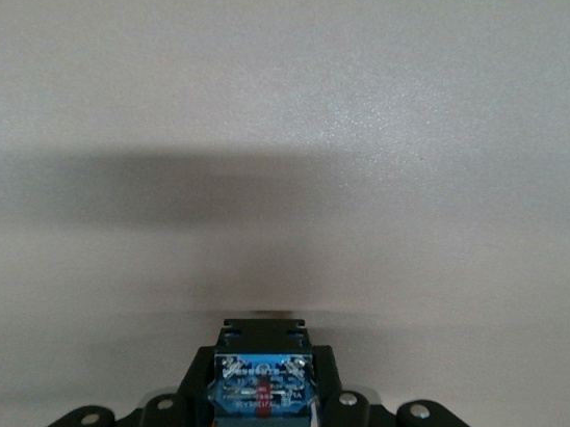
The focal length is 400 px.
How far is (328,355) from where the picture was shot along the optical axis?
0.480 feet

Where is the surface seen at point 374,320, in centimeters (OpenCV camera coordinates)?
(3.7, 4.5, 16.6)

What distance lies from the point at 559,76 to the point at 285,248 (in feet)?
0.411

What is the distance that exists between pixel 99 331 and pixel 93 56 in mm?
107

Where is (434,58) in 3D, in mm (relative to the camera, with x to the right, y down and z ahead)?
(56, -59, 151)

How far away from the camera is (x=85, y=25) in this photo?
5.80 inches

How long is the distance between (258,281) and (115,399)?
0.080 m

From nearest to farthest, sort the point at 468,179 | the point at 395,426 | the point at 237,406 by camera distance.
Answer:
the point at 395,426 → the point at 237,406 → the point at 468,179

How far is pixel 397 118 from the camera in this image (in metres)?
0.154

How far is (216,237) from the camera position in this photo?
16.0 cm

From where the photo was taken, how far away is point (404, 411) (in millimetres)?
107

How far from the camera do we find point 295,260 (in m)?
0.161

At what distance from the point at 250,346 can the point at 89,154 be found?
0.094 meters

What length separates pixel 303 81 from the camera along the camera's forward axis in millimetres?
152

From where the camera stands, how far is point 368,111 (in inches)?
6.06

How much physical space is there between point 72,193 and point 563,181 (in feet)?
0.637

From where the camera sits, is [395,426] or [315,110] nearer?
[395,426]

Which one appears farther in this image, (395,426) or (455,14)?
(455,14)

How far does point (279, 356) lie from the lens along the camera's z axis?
0.135 m

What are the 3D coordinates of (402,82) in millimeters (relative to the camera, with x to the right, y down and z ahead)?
(44, -50, 152)

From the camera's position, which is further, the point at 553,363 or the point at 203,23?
the point at 553,363

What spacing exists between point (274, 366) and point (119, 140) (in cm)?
10.1

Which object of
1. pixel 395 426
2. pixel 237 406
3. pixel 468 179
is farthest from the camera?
pixel 468 179
